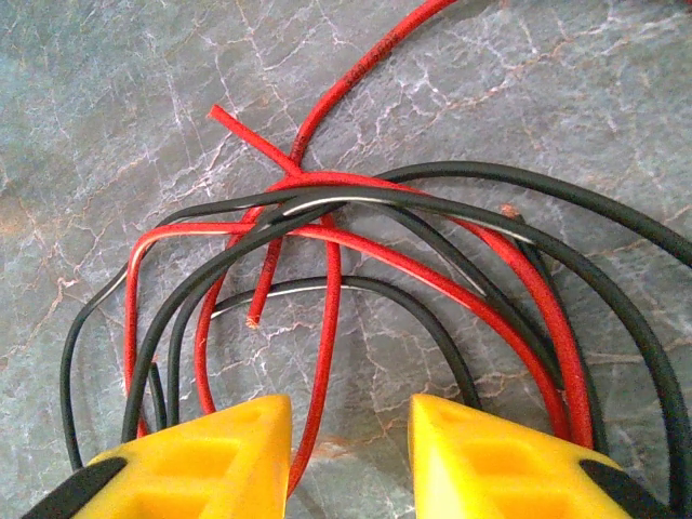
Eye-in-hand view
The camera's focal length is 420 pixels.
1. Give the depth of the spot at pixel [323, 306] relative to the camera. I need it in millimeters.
approx. 108mm
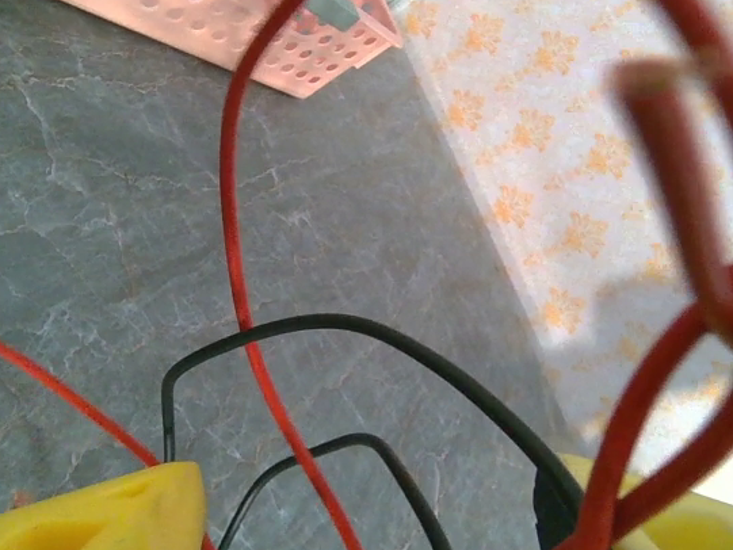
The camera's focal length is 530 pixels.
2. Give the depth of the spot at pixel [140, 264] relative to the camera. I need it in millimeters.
approx. 211mm
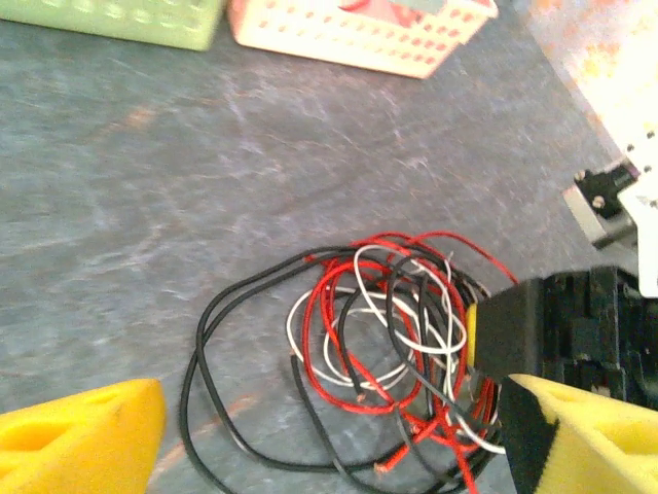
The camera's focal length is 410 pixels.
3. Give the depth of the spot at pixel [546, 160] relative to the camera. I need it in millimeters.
approx. 434mm
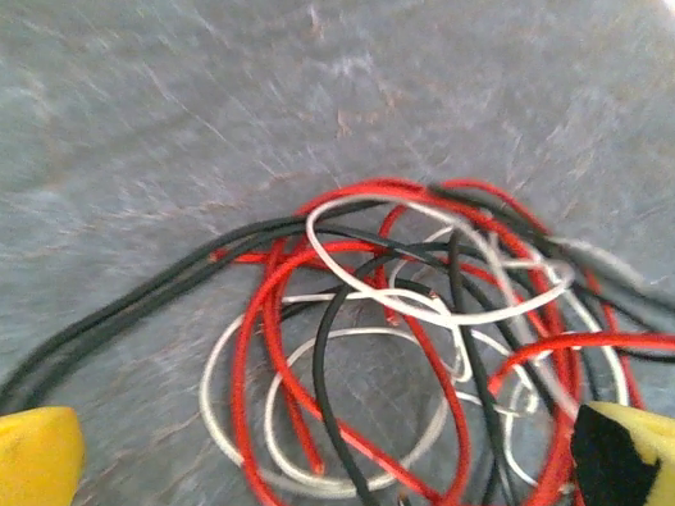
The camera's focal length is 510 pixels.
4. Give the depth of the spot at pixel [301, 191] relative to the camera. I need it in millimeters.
approx. 180mm
